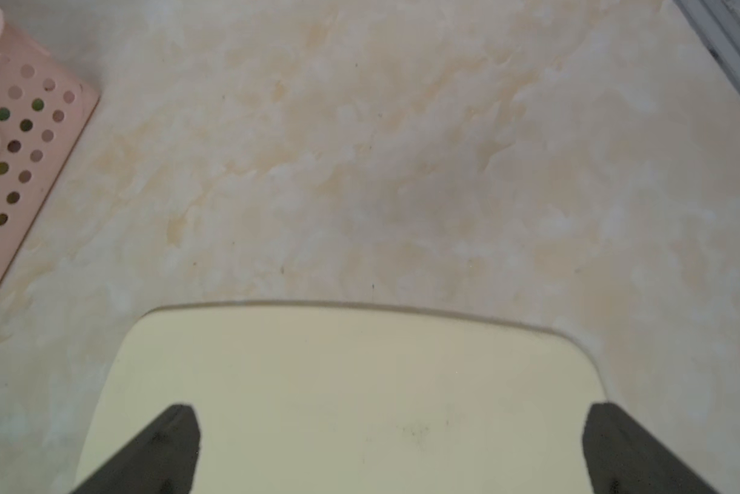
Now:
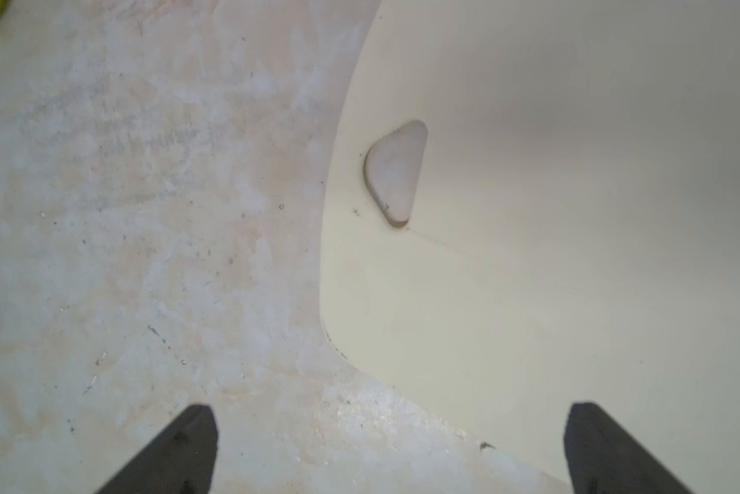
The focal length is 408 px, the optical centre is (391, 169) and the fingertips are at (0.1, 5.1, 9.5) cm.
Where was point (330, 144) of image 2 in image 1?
[73, 475]
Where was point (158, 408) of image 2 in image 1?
out of view
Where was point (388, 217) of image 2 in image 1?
out of view
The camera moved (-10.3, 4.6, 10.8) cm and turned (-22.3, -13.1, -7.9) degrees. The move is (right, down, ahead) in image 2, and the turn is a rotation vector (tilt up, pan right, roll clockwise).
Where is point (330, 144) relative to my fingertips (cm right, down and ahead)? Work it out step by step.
Same point in image 1: (73, 475)
Lens distortion: small
Corrected for the turn = (73, 475) rotated by (22.3, 13.1, 7.9) degrees = (217, 227)
Disparity in x = 217 - 330 = -113 px
Pixels from centre = 217 - 391 = -174 px
Depth = (focal length × move right - pixels from centre × move ahead) / disparity = (408 × (-10.3) - (-174) × 10.8) / (-113) = (-4202.4 - (-1879.2)) / (-113) = -2323.2 / (-113) = 20.6 cm
Right of the camera = (x - centre x) × depth / focal length = (330 - 391) × 20.6 / 408 = -3.1 cm
Down from the camera = (y - centre y) × depth / focal length = (144 - 169) × 20.6 / 408 = -1.3 cm
Offset = (right, down, depth) - fingertips = (-3.1, -1.3, 20.6) - (0.1, 5.1, 9.5) = (-3.2, -6.4, 11.1) cm
Would the fingertips close on that exact spot? no
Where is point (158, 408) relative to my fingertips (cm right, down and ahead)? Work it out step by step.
Same point in image 1: out of view, so can't triangulate
Depth ≈ 25.1 cm
Right of the camera ≈ -14.4 cm
Down from the camera ≈ 13.7 cm
Offset = (right, down, depth) - fingertips = (-14.4, 13.7, 25.1) - (0.1, 5.1, 9.5) = (-14.5, 8.6, 15.6) cm
Would the fingertips close on that exact spot? no
